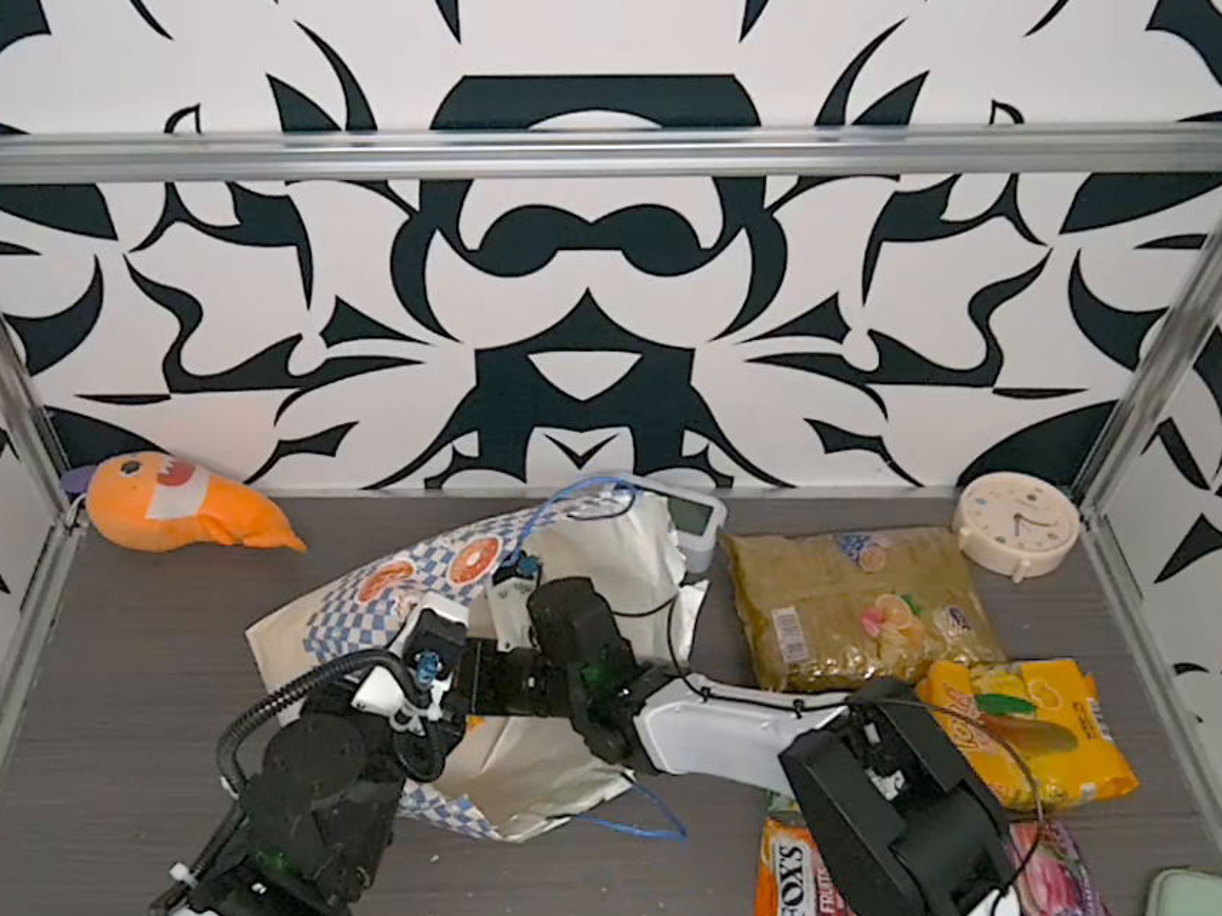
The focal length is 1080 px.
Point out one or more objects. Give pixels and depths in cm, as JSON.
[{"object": "gold snack bag", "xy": [813, 608], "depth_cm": 107.4}, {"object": "beige alarm clock", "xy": [1014, 526], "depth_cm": 117.2}, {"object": "orange plush toy", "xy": [135, 500], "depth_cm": 112.4}]
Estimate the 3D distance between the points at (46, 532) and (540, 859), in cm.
73.6
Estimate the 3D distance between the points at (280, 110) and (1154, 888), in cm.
100.1
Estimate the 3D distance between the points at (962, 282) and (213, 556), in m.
0.819
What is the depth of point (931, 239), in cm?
103.6
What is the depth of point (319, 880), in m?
0.618
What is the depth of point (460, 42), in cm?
89.6
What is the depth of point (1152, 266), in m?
1.052
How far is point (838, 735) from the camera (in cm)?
65.6
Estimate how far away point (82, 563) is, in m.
1.217
